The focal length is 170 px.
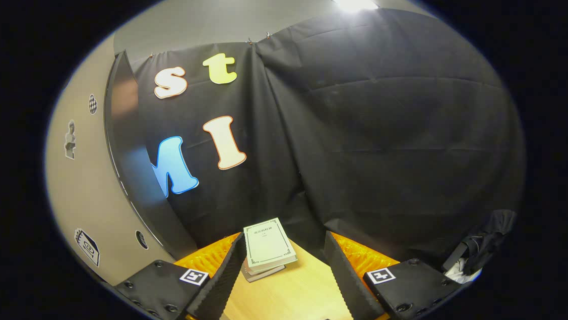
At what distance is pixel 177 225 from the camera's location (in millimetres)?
452

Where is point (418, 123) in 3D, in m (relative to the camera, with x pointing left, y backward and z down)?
(-0.553, -0.481, -0.179)

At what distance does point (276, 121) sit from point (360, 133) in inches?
17.98

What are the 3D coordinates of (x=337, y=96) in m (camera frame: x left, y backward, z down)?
(-0.254, -0.694, -0.347)

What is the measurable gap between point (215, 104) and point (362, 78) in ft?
2.511

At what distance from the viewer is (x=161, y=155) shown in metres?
0.596

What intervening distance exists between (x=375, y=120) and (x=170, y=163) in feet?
3.149

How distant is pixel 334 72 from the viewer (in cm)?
66.4

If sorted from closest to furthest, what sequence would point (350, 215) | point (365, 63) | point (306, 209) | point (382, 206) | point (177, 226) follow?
point (177, 226) < point (365, 63) < point (382, 206) < point (350, 215) < point (306, 209)

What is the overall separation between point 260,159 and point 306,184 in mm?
308

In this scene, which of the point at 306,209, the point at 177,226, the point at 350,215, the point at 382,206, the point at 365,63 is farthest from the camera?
the point at 306,209

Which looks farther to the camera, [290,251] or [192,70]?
[192,70]

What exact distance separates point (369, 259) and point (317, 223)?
3.046 feet

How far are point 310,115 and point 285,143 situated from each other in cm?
22.5

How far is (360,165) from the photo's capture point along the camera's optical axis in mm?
700

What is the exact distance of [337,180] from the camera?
790mm

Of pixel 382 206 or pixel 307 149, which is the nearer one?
pixel 382 206

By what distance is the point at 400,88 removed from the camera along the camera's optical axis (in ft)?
1.607

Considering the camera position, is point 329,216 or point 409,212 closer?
point 409,212

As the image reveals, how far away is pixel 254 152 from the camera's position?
3.038 ft

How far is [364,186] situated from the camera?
703 millimetres

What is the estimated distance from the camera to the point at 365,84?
590 millimetres

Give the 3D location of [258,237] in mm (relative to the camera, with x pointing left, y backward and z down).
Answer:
(101, -569, 350)
